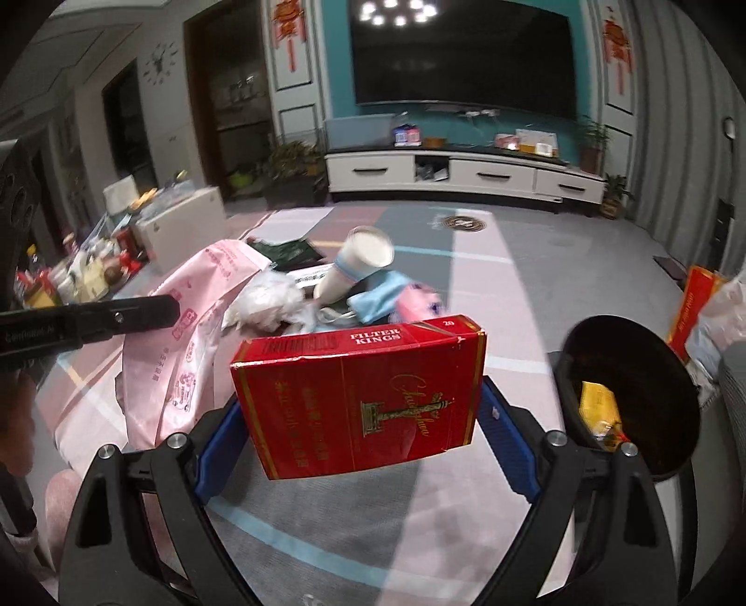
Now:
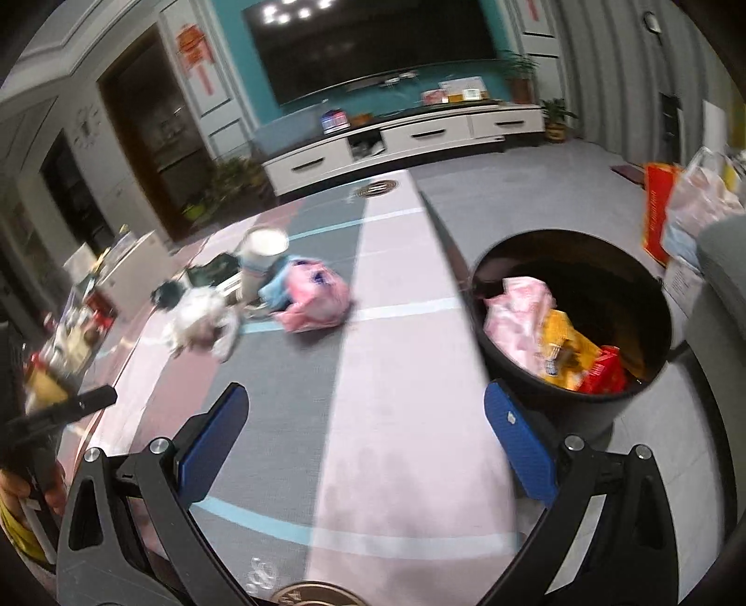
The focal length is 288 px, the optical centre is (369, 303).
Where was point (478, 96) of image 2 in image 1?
[549, 153]
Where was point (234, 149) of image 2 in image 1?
[300, 133]
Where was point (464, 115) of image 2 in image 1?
[532, 168]
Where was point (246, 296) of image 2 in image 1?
[324, 297]
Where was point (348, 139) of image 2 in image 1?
[416, 157]
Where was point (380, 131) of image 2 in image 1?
[449, 159]
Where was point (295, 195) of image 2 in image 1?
[349, 196]
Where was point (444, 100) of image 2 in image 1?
[515, 148]
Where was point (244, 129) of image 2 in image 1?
[316, 116]
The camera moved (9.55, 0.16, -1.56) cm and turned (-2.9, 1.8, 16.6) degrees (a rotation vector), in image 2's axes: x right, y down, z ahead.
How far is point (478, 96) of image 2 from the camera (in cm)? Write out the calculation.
Same point in image 1: (549, 153)
Lens distortion: too large to triangulate
Estimated depth ≈ 155.2 cm
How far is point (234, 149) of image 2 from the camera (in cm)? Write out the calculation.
Same point in image 1: (300, 133)
Lens distortion: too large to triangulate
Estimated depth ≈ 187.7 cm
